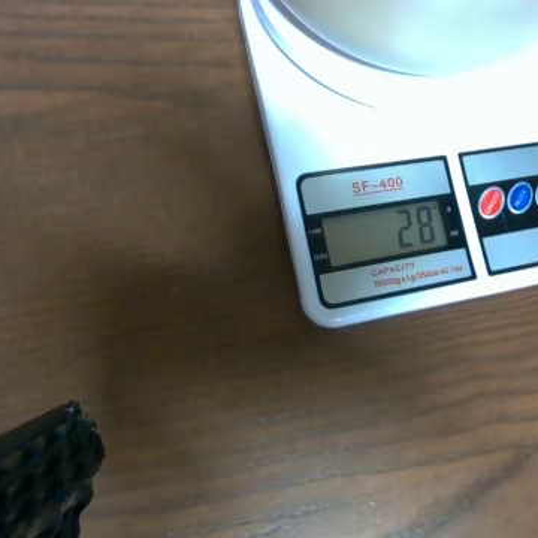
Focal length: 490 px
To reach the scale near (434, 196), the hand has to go right.
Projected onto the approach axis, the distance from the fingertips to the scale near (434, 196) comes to 130 mm.
